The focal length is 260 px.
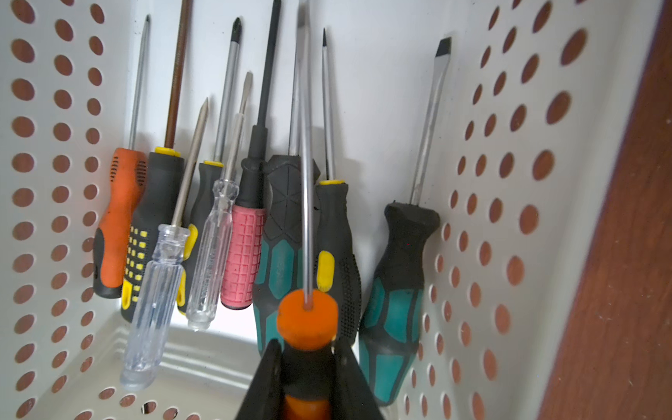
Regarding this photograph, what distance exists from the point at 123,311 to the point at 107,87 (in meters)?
0.119

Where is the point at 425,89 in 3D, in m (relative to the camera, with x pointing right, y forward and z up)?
(0.046, 0.142, 0.059)

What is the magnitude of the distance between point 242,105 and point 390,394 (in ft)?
0.536

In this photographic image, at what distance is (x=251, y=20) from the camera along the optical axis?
0.139 m

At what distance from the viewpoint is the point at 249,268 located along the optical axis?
0.462ft

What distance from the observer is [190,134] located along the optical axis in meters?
0.149

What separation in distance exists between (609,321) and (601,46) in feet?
0.506

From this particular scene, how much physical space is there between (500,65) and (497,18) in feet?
0.078

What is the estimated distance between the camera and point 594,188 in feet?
0.227

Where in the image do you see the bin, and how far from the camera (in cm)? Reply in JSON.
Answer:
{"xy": [31, 179], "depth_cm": 10.6}

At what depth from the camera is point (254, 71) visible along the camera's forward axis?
0.469ft

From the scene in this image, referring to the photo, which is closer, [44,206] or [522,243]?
[522,243]

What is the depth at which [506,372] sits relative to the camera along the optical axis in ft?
0.268

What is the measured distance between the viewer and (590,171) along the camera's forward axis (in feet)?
0.227

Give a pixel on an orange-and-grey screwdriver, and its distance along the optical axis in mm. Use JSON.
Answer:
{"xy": [307, 316], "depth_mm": 76}

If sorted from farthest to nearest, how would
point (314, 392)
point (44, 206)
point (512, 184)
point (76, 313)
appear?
point (76, 313) → point (44, 206) → point (512, 184) → point (314, 392)

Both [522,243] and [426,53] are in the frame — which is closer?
[522,243]

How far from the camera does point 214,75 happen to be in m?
0.144

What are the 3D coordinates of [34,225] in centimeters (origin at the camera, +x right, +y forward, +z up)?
(-14.6, 11.1, -0.7)
